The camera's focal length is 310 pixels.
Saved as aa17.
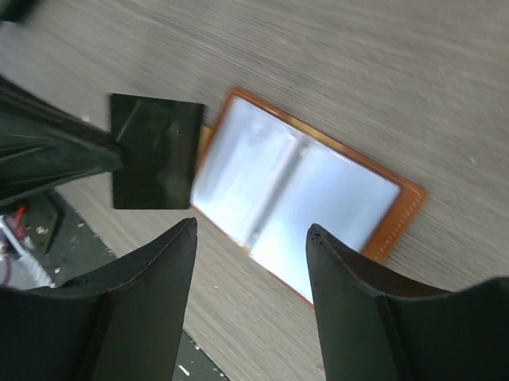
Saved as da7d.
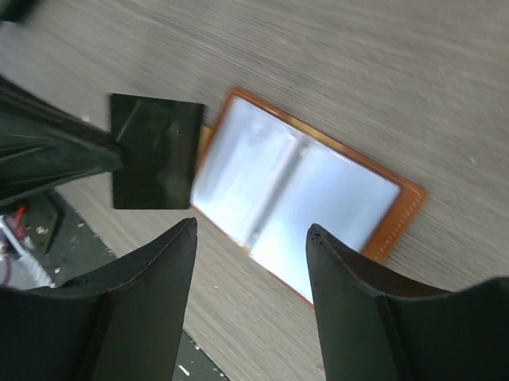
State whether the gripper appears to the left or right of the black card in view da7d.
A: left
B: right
B

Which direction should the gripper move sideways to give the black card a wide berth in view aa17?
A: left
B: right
B

